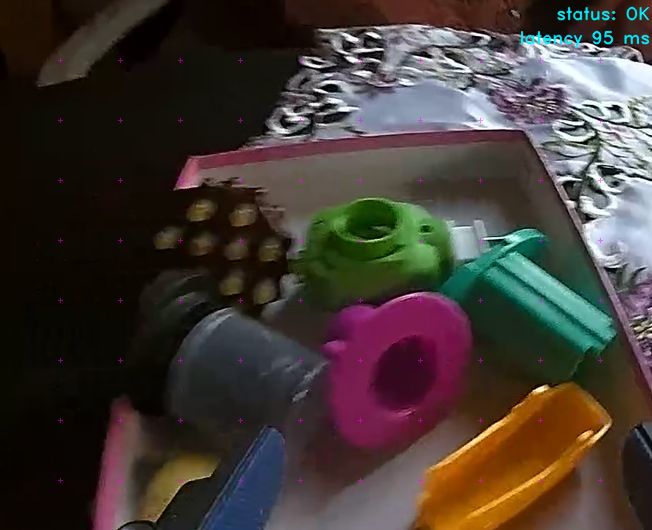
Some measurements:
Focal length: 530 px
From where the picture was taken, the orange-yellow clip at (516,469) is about 158 mm away.
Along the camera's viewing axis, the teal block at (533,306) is 180 mm out.
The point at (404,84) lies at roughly 380 mm from the camera.
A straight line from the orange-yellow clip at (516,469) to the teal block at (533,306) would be 60 mm long.
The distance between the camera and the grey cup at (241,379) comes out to 169 mm.
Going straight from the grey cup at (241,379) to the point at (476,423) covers 89 mm.
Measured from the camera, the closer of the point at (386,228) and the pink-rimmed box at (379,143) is the point at (386,228).
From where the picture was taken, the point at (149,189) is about 326 mm away.
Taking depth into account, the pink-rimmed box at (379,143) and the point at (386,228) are 80 mm apart.
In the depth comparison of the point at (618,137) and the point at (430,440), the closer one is the point at (430,440).
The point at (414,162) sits 283 mm from the camera.
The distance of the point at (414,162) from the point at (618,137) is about 156 mm.
